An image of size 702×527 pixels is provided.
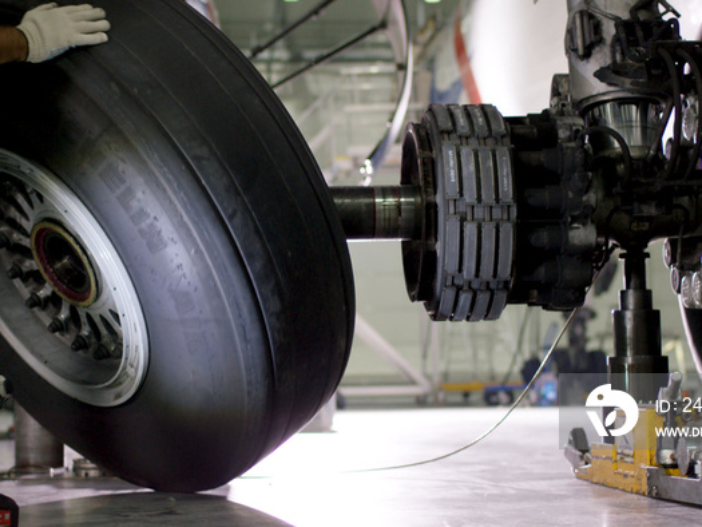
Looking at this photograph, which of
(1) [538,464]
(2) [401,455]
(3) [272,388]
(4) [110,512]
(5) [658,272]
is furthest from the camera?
(5) [658,272]

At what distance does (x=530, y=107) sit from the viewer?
2.86 metres

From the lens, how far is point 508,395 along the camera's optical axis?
8891 millimetres

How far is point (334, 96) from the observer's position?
11030 mm

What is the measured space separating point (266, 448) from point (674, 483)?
0.85 m

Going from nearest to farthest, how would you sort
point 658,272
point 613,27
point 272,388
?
point 272,388
point 613,27
point 658,272

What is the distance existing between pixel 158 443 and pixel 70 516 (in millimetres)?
251

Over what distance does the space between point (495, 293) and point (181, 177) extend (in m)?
0.81

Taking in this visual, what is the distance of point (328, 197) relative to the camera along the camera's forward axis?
1377mm

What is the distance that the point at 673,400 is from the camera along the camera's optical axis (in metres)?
1.71

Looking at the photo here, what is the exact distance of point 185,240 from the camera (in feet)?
4.04

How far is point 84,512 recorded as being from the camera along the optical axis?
1584 millimetres

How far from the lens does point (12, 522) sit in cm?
132

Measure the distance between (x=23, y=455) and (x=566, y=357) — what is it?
7.56 m

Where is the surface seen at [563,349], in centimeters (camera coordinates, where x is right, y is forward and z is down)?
(264, 961, 107)

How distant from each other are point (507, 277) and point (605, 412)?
0.54 meters

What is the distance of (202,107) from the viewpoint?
4.10 ft

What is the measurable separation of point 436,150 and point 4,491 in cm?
141

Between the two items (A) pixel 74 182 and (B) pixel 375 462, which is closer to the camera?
(A) pixel 74 182

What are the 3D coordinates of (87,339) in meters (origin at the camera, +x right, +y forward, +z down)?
(-0.55, 1.62, 0.16)

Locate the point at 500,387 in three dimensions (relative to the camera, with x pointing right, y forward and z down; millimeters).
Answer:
(1680, 8687, 1387)

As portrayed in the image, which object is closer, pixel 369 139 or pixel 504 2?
pixel 504 2

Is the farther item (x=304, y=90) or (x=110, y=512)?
(x=304, y=90)
